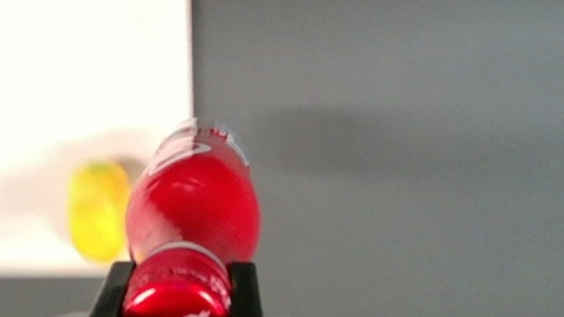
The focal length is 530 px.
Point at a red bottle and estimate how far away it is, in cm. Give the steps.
Position in the image: (192, 209)
Endpoints: (129, 246), (252, 251)
Size in pixels = √((252 - 129)² + (251 - 246)²) = 123 px
Actual size ≈ 4.1 cm
Depth = focal length × actual size / size in pixels = 530 × 4.1 / 123 = 17.7 cm
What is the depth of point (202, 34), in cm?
40.1
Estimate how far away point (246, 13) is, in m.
0.398
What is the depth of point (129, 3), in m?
0.394
